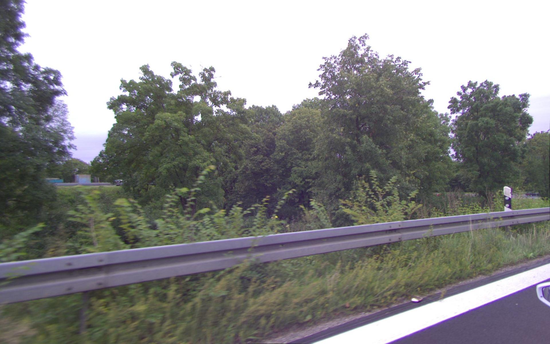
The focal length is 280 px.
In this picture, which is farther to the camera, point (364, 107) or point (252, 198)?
point (252, 198)

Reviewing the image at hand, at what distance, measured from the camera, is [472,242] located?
5.00 m

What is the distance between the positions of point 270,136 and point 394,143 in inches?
958

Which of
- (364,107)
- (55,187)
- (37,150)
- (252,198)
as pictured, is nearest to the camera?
(364,107)

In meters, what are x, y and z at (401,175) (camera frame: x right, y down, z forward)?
(4.98, 0.06, 11.32)

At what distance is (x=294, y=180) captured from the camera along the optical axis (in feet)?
113

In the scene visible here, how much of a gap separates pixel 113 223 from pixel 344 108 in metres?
21.9

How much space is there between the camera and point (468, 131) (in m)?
26.3

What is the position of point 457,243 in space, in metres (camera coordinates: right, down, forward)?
(3.16, 1.17, 4.96)

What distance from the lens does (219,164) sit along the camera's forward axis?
22.0 metres

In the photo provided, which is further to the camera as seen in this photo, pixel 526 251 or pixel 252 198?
pixel 252 198

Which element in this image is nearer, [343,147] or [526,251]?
[526,251]

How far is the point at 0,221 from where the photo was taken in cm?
1436

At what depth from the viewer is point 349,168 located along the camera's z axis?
11.6m

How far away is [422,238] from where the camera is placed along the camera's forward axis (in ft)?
16.1

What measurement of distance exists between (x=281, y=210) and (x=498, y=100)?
2568 cm

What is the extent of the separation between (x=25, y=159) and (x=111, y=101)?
878cm

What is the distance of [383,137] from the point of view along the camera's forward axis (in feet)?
35.8

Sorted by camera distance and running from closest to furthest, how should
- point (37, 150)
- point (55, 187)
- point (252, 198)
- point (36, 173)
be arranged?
1. point (37, 150)
2. point (36, 173)
3. point (55, 187)
4. point (252, 198)

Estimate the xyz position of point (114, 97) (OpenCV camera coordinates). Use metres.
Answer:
(-10.95, -4.95, 18.96)

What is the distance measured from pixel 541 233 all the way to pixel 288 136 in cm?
2989

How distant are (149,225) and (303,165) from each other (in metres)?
16.7

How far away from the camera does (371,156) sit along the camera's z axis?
10613 mm
